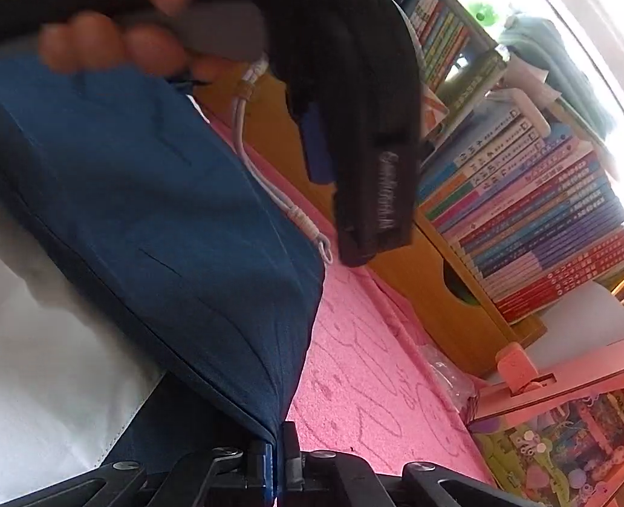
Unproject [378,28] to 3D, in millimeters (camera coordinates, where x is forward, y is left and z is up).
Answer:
(91, -15, 50)

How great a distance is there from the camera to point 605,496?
12.58 inches

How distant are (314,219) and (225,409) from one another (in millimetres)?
330

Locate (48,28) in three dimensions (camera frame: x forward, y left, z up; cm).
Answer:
(10.4, 7.2, 6.9)

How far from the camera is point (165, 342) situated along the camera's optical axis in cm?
12.1

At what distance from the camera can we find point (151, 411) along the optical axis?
116 mm

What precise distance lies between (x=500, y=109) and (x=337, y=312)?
1.036 feet

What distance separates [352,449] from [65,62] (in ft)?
0.68

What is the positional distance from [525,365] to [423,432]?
0.16 meters

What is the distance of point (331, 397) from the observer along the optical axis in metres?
0.23

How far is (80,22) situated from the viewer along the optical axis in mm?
106

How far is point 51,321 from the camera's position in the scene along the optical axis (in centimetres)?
11.2

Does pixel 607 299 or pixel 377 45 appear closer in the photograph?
pixel 377 45

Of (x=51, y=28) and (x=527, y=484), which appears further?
(x=527, y=484)

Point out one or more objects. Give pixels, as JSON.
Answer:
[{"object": "navy blue garment", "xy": [163, 225]}]

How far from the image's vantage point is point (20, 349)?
3.90 inches

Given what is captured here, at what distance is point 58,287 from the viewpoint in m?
0.12

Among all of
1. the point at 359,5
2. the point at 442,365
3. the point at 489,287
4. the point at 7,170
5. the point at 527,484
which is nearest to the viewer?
the point at 359,5
